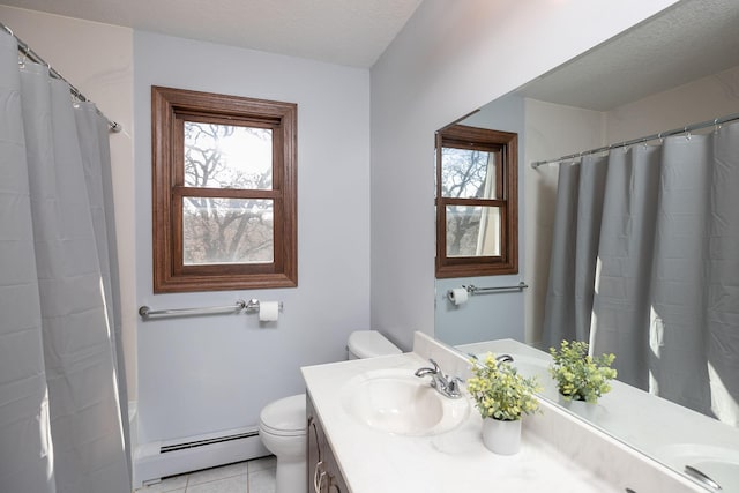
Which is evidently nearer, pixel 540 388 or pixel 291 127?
pixel 540 388

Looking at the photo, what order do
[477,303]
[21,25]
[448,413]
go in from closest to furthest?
1. [448,413]
2. [477,303]
3. [21,25]

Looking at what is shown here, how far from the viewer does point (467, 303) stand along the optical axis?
124 cm

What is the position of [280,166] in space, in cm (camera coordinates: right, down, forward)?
(-55, -49, 203)

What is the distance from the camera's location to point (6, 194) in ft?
2.97

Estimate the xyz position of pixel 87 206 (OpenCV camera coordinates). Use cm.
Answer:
(-105, -15, 122)

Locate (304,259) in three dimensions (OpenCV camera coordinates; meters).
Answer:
(-0.40, 0.08, 2.03)

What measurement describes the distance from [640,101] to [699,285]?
1.28 feet

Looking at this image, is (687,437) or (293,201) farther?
(293,201)

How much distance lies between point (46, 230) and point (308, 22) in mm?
1439

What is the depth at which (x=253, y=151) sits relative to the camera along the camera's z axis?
6.57 feet

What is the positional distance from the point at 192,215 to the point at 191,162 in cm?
31

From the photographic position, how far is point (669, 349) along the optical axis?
65 centimetres

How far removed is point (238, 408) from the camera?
6.35ft

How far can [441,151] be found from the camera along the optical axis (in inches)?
53.7

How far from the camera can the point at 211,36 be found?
1775 mm

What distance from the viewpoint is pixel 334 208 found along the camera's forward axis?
2.09m

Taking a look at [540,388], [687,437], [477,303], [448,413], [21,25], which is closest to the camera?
[687,437]

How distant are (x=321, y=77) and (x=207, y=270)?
4.48ft

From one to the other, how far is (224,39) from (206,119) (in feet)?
1.44

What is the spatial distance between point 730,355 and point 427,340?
960mm

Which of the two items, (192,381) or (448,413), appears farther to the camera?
(192,381)

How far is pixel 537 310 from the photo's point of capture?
947 mm
